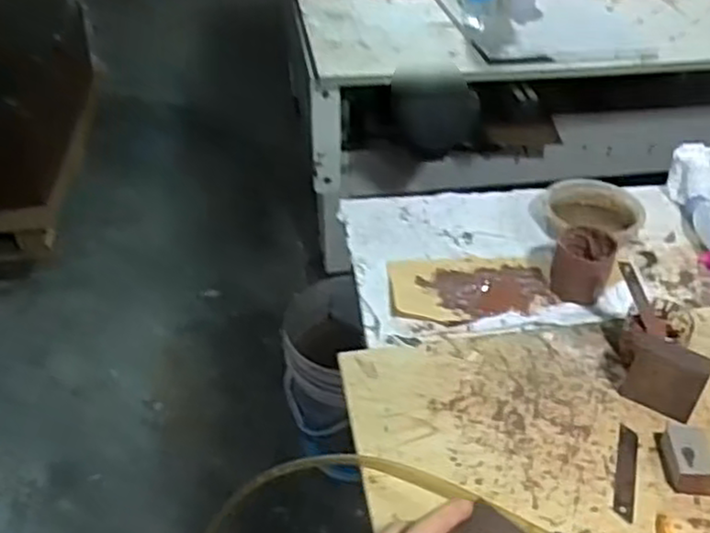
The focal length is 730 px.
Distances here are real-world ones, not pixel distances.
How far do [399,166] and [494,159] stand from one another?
0.250 metres

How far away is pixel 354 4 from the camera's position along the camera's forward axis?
1.511 m

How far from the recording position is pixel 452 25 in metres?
1.445

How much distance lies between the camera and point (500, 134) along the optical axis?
1.766 meters

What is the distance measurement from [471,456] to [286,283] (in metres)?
1.263

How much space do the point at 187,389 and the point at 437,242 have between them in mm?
998

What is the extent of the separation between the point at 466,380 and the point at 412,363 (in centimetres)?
5.6

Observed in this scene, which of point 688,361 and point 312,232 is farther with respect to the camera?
point 312,232

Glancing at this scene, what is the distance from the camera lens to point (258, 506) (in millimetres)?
1457

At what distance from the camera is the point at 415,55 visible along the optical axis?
133.3 cm

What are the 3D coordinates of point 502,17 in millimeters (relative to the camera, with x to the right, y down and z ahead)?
(294, -496, 1440)

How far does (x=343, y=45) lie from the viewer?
1355 millimetres

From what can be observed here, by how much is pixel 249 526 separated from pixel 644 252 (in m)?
0.947

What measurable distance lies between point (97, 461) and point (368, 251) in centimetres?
105.8

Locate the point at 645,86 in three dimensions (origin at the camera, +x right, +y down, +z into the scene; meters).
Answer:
(0.743, -0.460, 1.832)

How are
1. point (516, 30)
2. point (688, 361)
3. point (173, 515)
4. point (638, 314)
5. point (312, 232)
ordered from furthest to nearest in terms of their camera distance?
point (312, 232) → point (173, 515) → point (516, 30) → point (638, 314) → point (688, 361)

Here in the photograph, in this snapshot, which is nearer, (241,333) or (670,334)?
(670,334)

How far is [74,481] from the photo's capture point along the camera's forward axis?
1658 millimetres

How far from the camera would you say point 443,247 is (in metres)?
0.902

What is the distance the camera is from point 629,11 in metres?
1.529

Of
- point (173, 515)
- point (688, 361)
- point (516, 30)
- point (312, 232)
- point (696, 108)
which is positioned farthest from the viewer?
point (312, 232)

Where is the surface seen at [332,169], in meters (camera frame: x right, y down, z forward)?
(-0.041, -0.182, 1.377)

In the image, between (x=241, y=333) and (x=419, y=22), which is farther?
(x=241, y=333)
